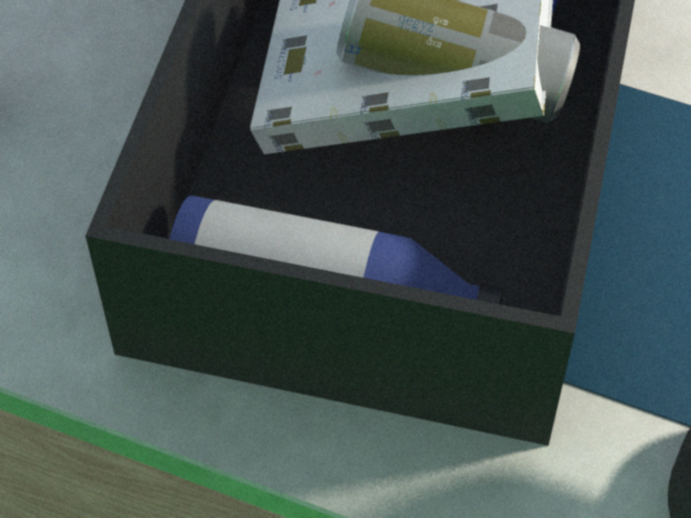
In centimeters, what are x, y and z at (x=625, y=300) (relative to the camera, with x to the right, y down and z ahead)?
(17.0, 2.5, 90.3)

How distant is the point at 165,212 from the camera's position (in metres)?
0.90

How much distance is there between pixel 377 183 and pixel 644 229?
0.17m

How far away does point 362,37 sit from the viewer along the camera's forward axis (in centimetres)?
84.8

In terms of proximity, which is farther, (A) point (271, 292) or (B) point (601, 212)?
(B) point (601, 212)

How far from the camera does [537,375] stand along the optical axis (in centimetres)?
79.1

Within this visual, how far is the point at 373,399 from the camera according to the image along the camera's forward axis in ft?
2.80

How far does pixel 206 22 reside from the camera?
2.993 feet

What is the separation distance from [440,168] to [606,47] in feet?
0.52

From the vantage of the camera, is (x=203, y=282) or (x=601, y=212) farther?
(x=601, y=212)

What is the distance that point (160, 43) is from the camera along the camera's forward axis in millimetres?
1028

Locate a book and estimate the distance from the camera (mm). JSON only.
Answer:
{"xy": [379, 102], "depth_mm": 854}

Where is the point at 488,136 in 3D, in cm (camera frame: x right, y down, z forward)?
(9.4, -8.0, 97.6)

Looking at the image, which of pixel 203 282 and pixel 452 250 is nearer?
pixel 203 282

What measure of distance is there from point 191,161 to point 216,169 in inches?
0.99

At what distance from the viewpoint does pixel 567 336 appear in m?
0.75

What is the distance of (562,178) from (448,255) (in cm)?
9.7

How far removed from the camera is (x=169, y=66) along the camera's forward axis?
0.85 m
